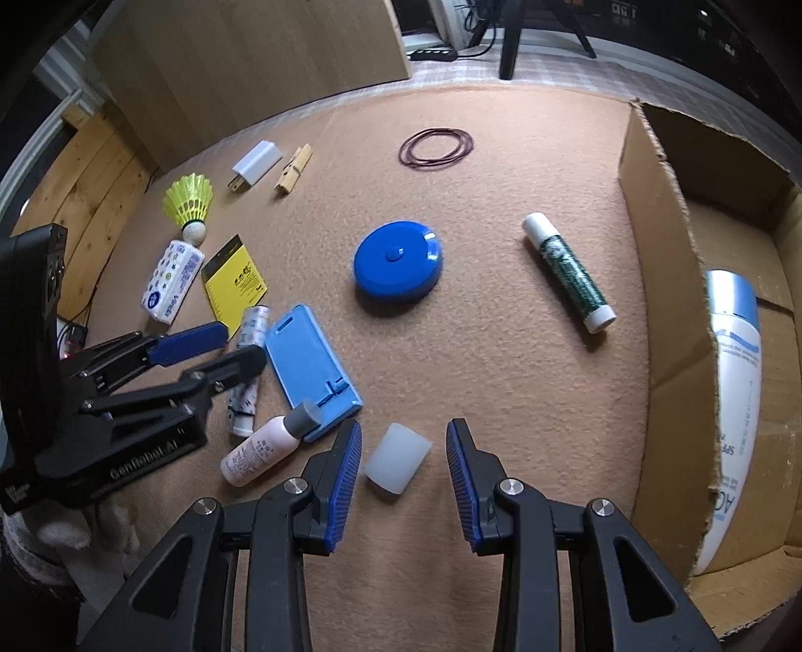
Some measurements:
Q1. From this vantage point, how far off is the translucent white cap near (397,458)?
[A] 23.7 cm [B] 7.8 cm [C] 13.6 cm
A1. C

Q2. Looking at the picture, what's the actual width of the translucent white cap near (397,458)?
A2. 2.1 cm

